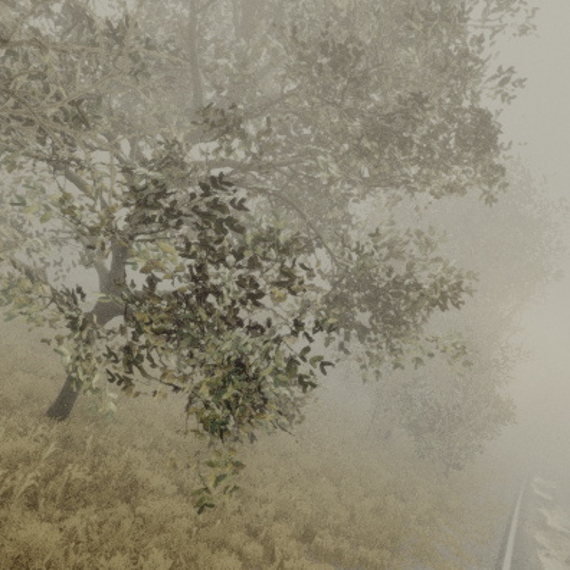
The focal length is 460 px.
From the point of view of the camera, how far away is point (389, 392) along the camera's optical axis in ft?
83.5

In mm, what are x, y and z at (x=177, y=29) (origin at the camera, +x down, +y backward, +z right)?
(-6370, -11673, -2581)

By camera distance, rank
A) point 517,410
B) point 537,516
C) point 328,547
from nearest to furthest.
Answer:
point 328,547, point 537,516, point 517,410

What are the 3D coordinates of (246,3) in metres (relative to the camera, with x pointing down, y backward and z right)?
(-7.09, -11.57, -0.89)

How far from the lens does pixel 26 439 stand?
325 inches

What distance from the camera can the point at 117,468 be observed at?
8.62m

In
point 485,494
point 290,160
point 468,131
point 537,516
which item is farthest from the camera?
point 485,494

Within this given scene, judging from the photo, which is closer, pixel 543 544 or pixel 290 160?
pixel 290 160

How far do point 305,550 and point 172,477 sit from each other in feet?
10.3

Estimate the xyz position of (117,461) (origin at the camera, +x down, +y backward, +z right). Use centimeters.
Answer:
(317, -888, -295)

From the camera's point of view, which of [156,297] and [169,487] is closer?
[156,297]

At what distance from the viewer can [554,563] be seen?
13595mm

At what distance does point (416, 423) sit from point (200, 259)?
1824cm

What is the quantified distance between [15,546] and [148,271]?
3.36 meters

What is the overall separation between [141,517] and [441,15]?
9714 millimetres

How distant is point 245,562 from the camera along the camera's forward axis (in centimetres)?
792

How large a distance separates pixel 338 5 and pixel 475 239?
1929 centimetres

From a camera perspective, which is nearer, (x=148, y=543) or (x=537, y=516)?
(x=148, y=543)

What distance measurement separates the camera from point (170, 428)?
41.2ft

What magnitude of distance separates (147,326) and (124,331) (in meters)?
0.67

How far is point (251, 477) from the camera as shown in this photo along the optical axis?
38.7 feet

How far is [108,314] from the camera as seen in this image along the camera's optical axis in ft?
34.1
